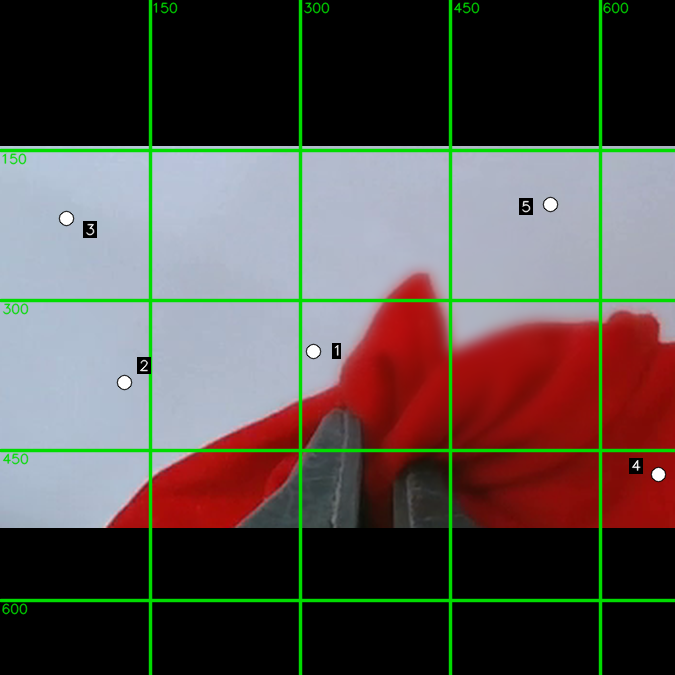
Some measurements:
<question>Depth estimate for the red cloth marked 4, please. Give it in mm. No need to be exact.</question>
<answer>Along the camera's viewing axis, the red cloth marked 4 is 129 mm out.</answer>
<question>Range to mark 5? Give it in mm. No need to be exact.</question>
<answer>The camera is separated from mark 5 by 488 mm.</answer>
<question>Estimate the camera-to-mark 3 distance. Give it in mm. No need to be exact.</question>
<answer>Mark 3 lies at roughly 591 mm from the camera.</answer>
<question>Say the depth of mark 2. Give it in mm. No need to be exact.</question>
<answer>Mark 2 lies at roughly 691 mm from the camera.</answer>
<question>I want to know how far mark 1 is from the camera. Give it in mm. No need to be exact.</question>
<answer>Looking through the camera, mark 1 is about 615 mm away.</answer>
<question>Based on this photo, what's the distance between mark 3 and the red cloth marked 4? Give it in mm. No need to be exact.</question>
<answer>The actual distance between mark 3 and the red cloth marked 4 is close to 529 mm.</answer>
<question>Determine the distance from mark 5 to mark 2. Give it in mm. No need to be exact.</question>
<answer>The actual distance between mark 5 and mark 2 is close to 379 mm.</answer>
